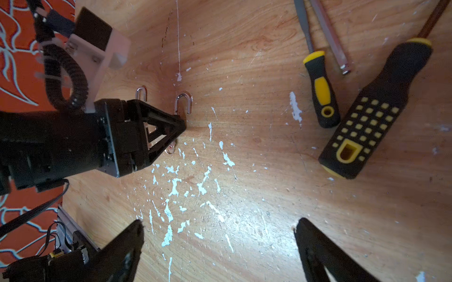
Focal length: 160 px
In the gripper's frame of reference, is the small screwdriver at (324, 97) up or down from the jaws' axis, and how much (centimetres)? 5.7 centimetres up
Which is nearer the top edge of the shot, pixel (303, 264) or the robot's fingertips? The robot's fingertips
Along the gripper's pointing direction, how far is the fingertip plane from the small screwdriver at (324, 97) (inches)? 2.5 inches
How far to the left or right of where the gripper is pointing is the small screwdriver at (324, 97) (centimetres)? 8.4 centimetres right
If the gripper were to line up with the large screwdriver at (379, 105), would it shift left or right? Right
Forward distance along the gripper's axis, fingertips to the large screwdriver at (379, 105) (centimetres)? 3.6 centimetres
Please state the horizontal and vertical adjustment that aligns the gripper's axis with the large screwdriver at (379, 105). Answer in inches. 4.0 inches right, 2.3 inches up
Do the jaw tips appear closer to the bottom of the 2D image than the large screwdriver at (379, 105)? Yes
